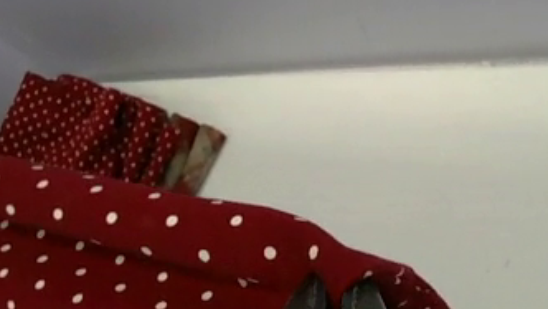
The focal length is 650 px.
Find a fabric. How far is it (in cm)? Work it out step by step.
Pixel: (75, 123)
Opposite edges: (11, 110), (218, 152)
Size in pixels = sqrt((218 - 11)**2 + (152 - 110)**2) = 211 px
Real size ~ 25.2 cm
Distance from the camera = focal length * real size / size in pixels = 650 * 25.2 / 211 = 77.6 cm
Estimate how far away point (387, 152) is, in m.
0.663
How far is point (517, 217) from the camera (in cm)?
57.0
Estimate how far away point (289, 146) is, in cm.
72.3
